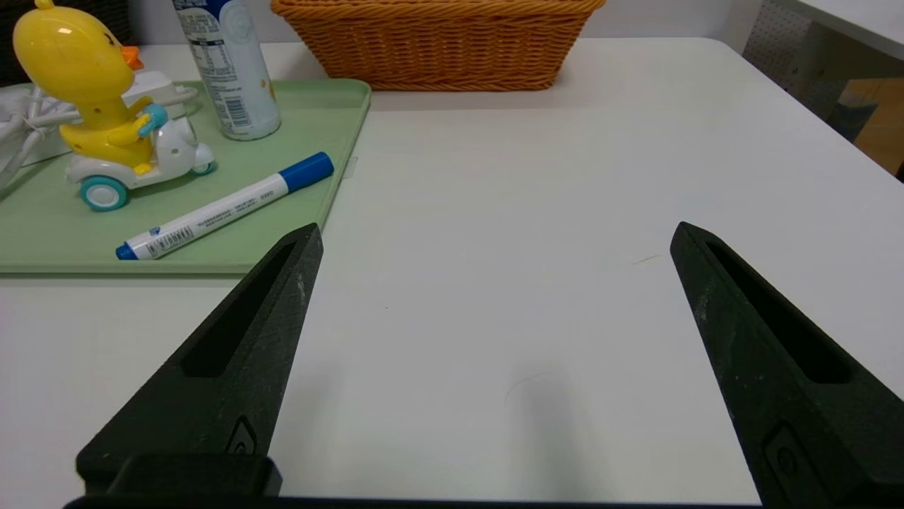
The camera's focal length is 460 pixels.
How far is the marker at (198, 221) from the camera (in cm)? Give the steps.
Actual size ≈ 14.3 cm
Opposite edges: (120, 259), (330, 159)
Apparent size = √((330 − 120)² + (259 − 159)²) = 233 px
Depth = focal length × actual size / apparent size = 460 × 14.3 / 233 = 28.2 cm
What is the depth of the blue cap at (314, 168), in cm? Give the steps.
Actual size ≈ 3.5 cm
Opposite edges: (286, 183), (330, 160)
Apparent size = √((330 − 286)² + (183 − 160)²) = 50 px
Depth = focal length × actual size / apparent size = 460 × 3.5 / 50 = 32.2 cm
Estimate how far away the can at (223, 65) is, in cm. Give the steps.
Actual size ≈ 4.8 cm
Opposite edges: (200, 75), (260, 52)
Apparent size = √((260 − 200)² + (75 − 52)²) = 64 px
Depth = focal length × actual size / apparent size = 460 × 4.8 / 64 = 34.5 cm
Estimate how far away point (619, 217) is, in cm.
29.9
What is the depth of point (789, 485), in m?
0.072
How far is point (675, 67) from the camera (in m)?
0.486
